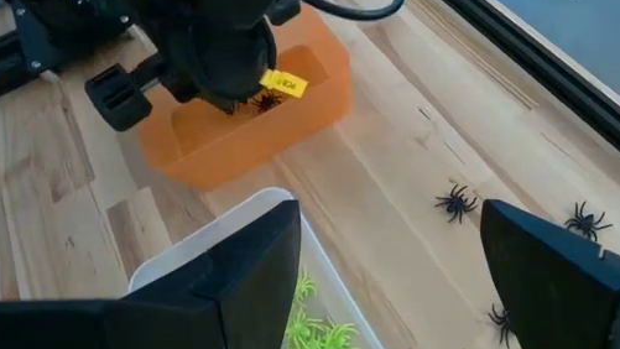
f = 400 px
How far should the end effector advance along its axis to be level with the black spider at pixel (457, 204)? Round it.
About 20 centimeters.

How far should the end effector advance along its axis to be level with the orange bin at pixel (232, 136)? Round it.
About 21 centimeters.

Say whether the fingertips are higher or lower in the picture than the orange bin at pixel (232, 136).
Lower.

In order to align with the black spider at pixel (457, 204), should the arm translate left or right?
Right.

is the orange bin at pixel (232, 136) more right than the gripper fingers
No.

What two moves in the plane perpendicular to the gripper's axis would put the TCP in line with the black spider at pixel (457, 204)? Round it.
Right 7 centimeters, then down 11 centimeters.

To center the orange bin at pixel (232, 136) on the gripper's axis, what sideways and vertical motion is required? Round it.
Left 11 centimeters, then down 5 centimeters.

